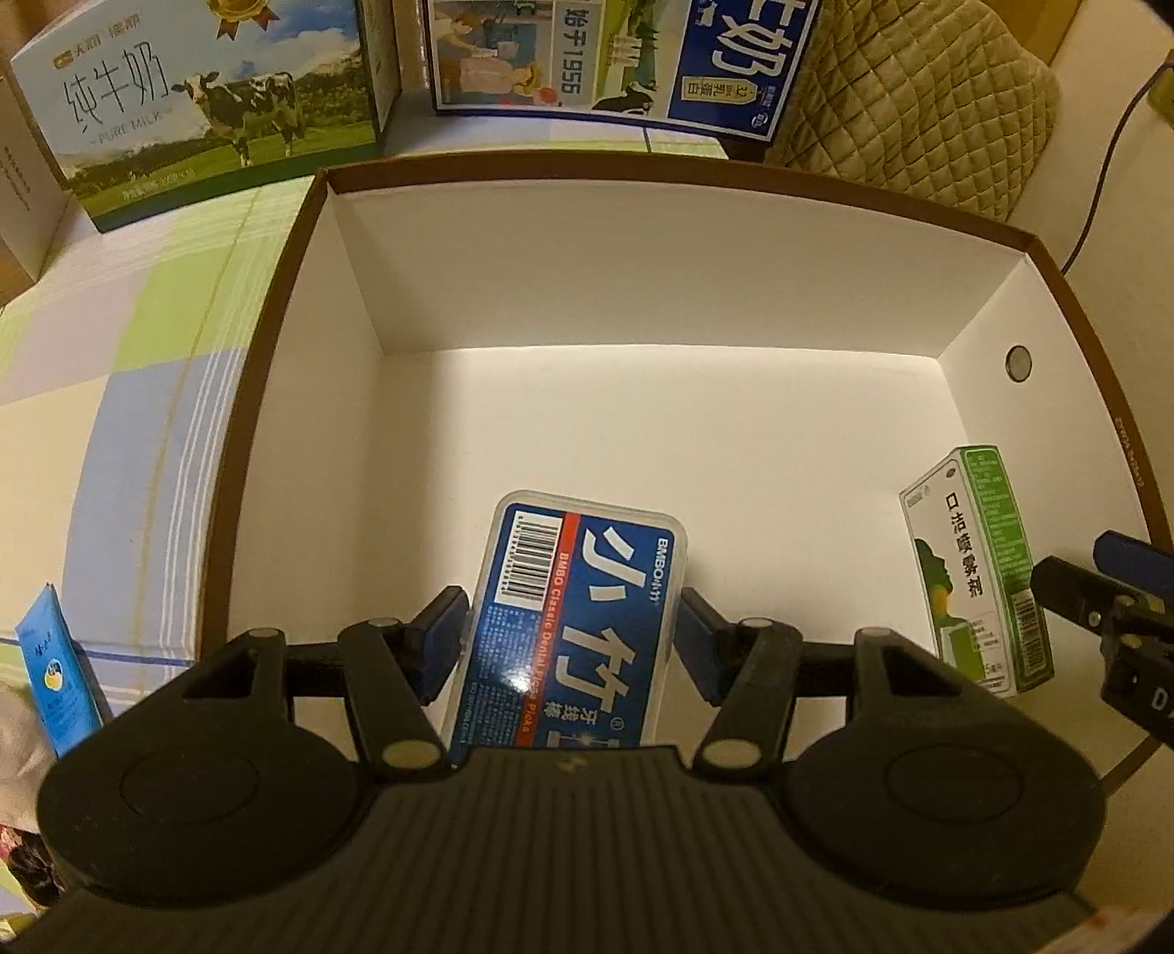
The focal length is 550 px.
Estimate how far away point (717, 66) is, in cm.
31.4
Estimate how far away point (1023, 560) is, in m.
0.18
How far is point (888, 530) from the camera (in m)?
0.24
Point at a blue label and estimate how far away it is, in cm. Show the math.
Pixel: (572, 616)
Edge pixels: (470, 617), (665, 660)
Size in the image = √((665 - 470)² + (660 - 617)²) = 200 px
Actual size ≈ 5.1 cm
Depth = focal length × actual size / size in the image = 550 × 5.1 / 200 = 14.0 cm
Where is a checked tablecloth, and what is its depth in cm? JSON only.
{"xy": [147, 331], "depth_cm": 26.8}
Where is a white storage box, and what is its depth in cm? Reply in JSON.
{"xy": [661, 165], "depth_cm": 17.8}
